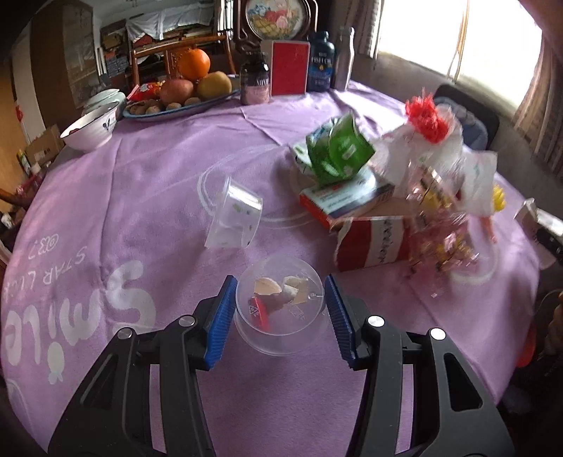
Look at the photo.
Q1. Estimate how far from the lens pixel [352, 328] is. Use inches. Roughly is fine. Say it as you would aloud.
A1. Three inches

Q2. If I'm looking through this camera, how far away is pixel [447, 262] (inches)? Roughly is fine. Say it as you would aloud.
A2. Five inches

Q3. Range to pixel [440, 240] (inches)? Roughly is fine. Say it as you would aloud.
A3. Five inches

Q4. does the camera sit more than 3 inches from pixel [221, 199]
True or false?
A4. True

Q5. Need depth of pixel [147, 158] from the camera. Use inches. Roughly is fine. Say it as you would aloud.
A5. Ten inches

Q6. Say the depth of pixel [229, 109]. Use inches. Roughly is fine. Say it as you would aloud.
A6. Fourteen inches

